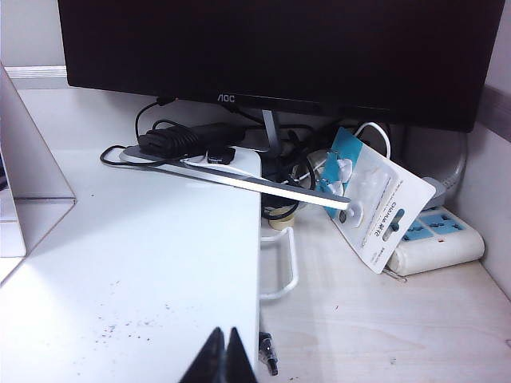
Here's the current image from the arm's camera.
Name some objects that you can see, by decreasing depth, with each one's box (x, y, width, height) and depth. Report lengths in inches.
- black power adapter: [138, 123, 108, 36], 18.9 in
- white metal stand: [259, 227, 40, 73], 16.0 in
- hook blister pack: [318, 128, 116, 146], 14.8 in
- black AOC monitor: [58, 0, 447, 132], 14.7 in
- white power strip: [387, 207, 98, 69], 14.5 in

